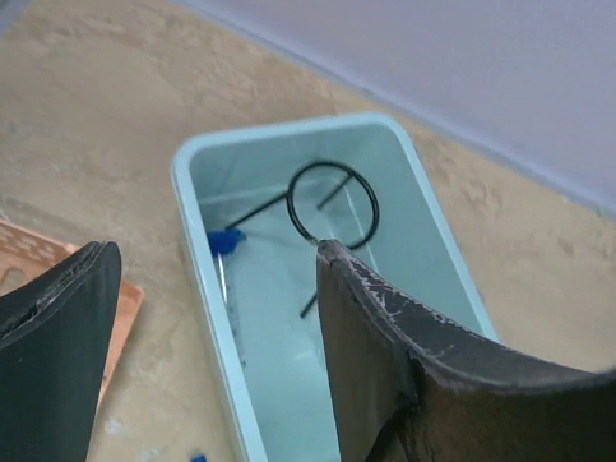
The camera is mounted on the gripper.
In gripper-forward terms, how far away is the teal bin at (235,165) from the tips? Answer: 9.2 inches
